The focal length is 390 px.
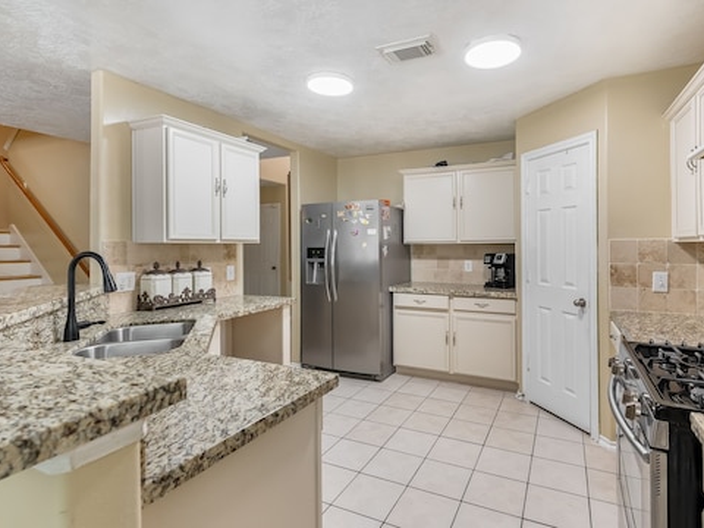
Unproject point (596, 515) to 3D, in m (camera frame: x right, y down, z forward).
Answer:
(1.18, 1.21, 1.75)

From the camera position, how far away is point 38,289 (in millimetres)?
2524

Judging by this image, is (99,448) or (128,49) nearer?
(99,448)

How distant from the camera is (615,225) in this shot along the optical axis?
7.50 ft

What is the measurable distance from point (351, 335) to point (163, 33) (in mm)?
2765

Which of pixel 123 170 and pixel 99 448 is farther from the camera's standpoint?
pixel 123 170

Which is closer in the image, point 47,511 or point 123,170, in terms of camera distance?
point 47,511

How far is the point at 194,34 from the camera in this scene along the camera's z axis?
82.2 inches

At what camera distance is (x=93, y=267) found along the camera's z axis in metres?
2.63

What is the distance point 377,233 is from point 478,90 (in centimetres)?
156

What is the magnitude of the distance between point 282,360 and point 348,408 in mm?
678

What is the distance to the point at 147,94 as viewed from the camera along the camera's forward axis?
277 cm

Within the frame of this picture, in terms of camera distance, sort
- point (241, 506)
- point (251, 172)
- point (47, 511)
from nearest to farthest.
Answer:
point (47, 511), point (241, 506), point (251, 172)

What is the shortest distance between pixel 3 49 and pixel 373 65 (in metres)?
2.01

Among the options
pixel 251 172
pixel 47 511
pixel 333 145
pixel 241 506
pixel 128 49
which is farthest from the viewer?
pixel 333 145

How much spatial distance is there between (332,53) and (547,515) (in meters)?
2.65

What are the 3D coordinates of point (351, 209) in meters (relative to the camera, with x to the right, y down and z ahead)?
(0.01, -0.54, 3.82)

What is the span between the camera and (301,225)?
411 cm

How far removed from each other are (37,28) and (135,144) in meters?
0.70

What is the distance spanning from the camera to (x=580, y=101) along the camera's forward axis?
249 cm

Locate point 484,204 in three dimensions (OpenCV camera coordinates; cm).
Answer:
(129, -57, 362)

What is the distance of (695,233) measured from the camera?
1.80m

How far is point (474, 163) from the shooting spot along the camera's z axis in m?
3.85
